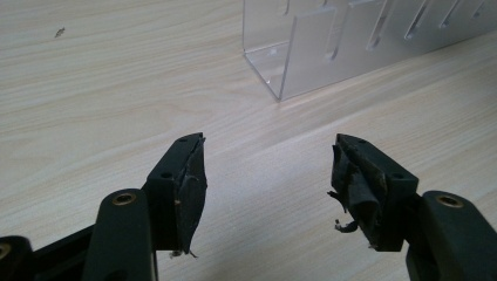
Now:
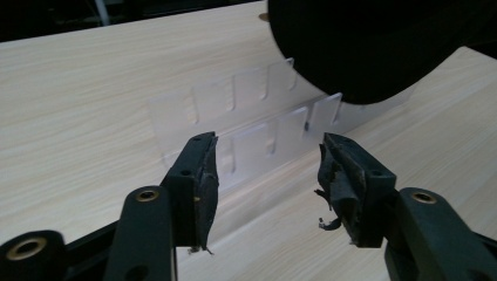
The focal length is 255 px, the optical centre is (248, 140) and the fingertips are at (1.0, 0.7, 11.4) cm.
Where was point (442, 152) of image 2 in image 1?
out of view
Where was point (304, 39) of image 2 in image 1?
out of view
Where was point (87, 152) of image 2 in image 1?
[164, 44]
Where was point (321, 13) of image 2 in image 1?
out of view
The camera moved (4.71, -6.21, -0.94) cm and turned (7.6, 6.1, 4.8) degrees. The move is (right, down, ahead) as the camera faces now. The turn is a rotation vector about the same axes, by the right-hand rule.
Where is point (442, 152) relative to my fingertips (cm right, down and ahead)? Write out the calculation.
In image 1: out of view, so can't triangulate
Depth by eye: about 27.3 cm
Right of the camera: about 21.0 cm
Down from the camera: about 1.3 cm
From the fingertips = (right, down, depth) - fingertips = (21.0, 1.3, 27.3) - (1.0, 0.7, 11.4) = (20.0, 0.6, 15.9) cm
Between the fingers? no
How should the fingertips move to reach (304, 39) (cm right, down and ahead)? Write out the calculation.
In image 1: out of view, so can't triangulate
Depth by eye: about 23.4 cm
Right of the camera = (x - centre x) * depth / focal length = (304 - 248) * 23.4 / 255 = 5.1 cm
Down from the camera = (y - centre y) * depth / focal length = (39 - 140) * 23.4 / 255 = -9.3 cm
From the fingertips = (right, down, depth) - fingertips = (5.1, -9.3, 23.4) - (1.0, 0.7, 11.4) = (4.1, -10.0, 12.0) cm
Between the fingers? no
